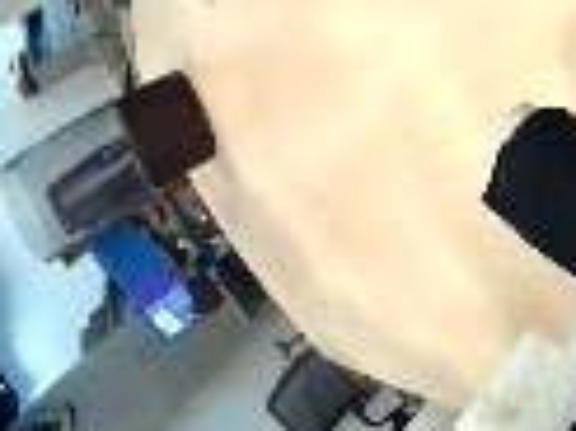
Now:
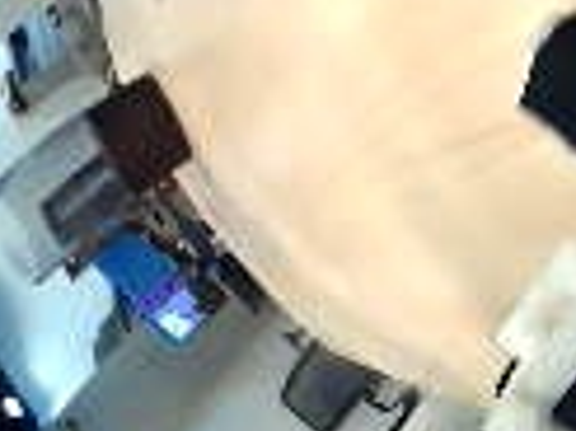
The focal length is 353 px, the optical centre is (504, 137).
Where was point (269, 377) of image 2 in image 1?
[257, 382]
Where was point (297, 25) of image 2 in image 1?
[356, 41]
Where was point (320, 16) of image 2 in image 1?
[382, 35]
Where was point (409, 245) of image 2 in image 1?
[437, 248]
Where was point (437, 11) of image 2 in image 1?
[494, 42]
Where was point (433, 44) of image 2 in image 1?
[487, 68]
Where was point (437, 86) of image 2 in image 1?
[487, 104]
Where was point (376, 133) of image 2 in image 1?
[422, 142]
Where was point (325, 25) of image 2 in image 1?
[386, 44]
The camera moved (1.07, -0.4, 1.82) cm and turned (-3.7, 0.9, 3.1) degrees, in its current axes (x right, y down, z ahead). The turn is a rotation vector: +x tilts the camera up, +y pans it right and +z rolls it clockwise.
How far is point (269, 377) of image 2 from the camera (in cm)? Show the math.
Match in image 1: (257, 382)
Lens distortion: too large to triangulate
Estimated depth ≈ 178.6 cm
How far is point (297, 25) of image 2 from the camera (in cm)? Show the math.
Match in image 1: (356, 41)
Lens distortion: too large to triangulate
Estimated depth ≈ 11.5 cm
